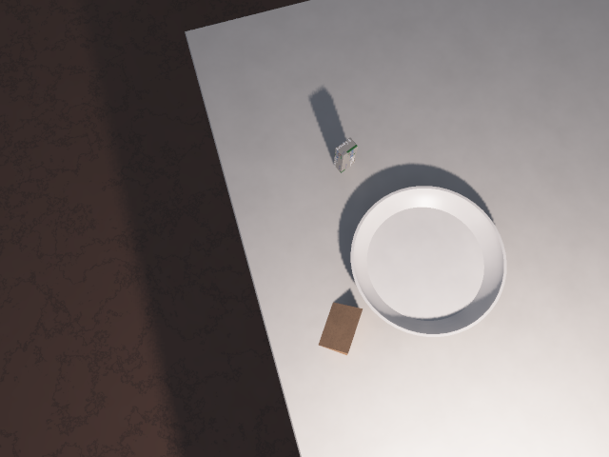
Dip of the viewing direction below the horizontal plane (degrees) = 73
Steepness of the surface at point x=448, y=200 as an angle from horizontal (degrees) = 46
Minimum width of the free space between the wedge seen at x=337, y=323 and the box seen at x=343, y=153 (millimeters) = 218
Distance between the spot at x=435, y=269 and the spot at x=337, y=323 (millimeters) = 177
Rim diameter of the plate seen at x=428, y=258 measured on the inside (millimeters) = 232
